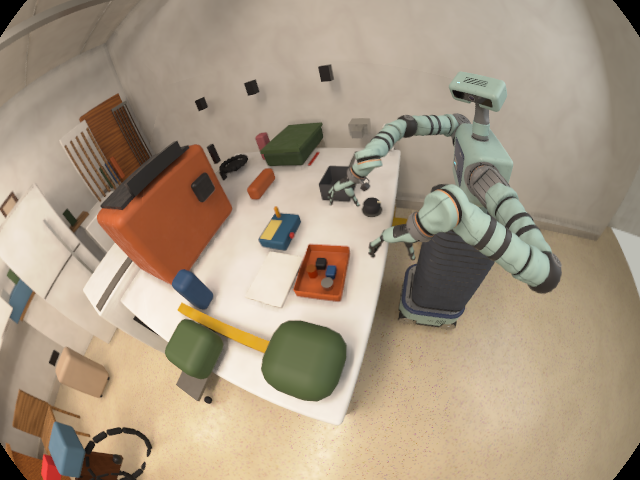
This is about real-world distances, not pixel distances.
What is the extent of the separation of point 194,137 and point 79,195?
1.961 m

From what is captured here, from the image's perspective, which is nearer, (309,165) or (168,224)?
(168,224)

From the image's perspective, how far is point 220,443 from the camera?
1.065 meters

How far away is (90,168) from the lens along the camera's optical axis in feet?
5.903

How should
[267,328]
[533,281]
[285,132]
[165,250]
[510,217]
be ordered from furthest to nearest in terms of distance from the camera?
[285,132], [165,250], [267,328], [510,217], [533,281]

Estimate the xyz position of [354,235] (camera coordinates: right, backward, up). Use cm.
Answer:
(17.5, -115.0, 2.3)

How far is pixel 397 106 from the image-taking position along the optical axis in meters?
1.602

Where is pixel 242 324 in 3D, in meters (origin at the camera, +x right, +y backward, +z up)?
(-0.341, -0.919, -0.372)

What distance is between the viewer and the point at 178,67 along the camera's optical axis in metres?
1.733

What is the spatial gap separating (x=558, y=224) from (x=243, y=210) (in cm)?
320.6

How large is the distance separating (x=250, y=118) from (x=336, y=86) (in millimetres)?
1004

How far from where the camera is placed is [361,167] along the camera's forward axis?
64.6 centimetres

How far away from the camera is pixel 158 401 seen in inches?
50.53

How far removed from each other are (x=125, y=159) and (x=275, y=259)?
312.0 cm

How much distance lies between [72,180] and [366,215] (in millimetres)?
3752

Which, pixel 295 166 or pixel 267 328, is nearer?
pixel 267 328

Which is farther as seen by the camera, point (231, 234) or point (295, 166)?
point (295, 166)

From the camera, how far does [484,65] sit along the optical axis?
3.393 feet

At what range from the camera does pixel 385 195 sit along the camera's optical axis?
1.318 m

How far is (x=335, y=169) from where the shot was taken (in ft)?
4.716

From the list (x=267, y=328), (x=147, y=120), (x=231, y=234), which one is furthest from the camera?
(x=147, y=120)

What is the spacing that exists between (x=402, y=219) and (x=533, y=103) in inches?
66.51

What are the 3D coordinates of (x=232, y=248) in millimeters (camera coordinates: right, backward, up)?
(-505, -1254, -49)
